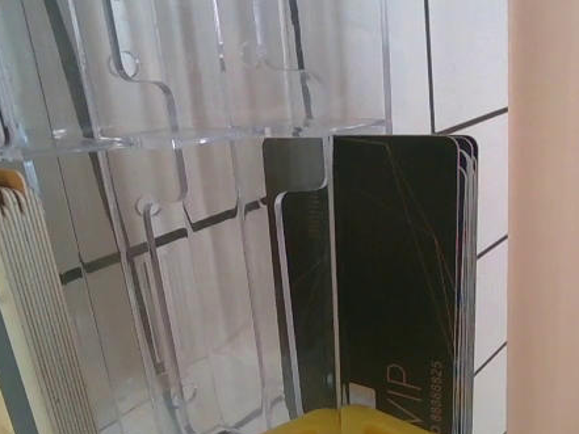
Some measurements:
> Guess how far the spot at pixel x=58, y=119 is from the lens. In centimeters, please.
17.2cm
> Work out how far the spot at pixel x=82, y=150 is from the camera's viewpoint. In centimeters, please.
17.7cm
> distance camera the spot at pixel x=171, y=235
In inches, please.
8.0in
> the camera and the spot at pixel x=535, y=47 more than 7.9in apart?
yes
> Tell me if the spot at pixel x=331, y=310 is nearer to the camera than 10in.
yes
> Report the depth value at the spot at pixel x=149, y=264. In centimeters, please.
19.8cm
